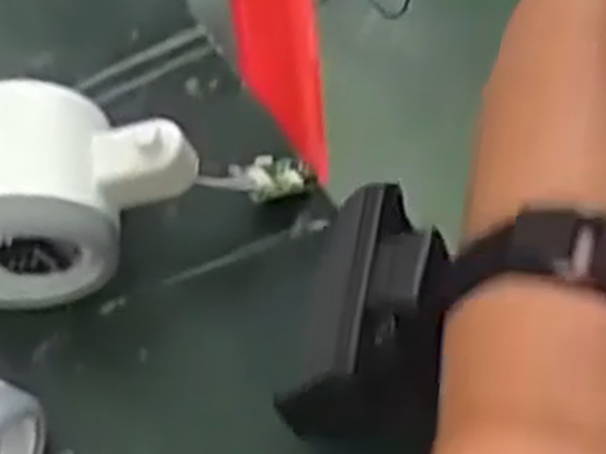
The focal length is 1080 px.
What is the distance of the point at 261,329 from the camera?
13.91 inches

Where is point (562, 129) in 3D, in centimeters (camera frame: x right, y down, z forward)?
(7.8, -2.9, 32.5)

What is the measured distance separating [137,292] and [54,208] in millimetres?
57

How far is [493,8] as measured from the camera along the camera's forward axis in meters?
1.320

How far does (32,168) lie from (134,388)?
77 mm

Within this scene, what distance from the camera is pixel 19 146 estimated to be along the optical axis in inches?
13.22

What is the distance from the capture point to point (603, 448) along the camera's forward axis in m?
0.227

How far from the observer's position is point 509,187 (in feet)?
1.118

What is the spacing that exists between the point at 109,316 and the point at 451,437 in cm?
15.3

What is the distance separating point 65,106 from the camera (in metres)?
0.336

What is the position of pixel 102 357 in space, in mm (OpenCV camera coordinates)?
(-65, 42, 351)

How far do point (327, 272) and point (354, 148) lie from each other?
1.007m

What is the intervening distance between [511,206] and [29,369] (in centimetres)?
16.3

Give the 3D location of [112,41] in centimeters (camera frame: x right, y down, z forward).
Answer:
(-7.2, -7.0, 40.6)

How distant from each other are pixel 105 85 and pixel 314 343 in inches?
4.92

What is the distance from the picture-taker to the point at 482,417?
9.35 inches

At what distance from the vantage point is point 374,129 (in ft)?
4.444

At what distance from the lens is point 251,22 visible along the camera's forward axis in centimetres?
106.0
